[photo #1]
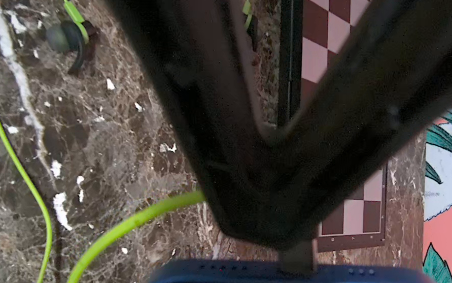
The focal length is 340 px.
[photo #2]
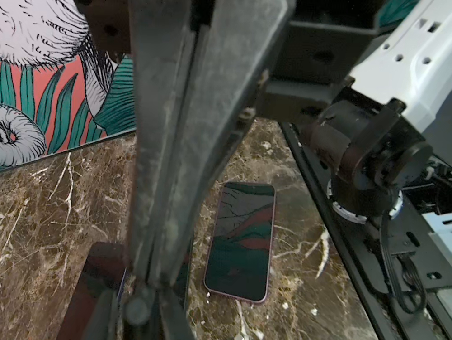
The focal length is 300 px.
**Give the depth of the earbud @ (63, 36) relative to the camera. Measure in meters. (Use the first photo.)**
0.222

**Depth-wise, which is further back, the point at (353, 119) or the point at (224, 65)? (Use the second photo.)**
point at (353, 119)

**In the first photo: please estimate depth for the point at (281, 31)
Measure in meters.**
0.323

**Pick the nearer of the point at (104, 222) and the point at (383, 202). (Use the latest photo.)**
point at (383, 202)

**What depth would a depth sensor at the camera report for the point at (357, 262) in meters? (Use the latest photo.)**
0.387

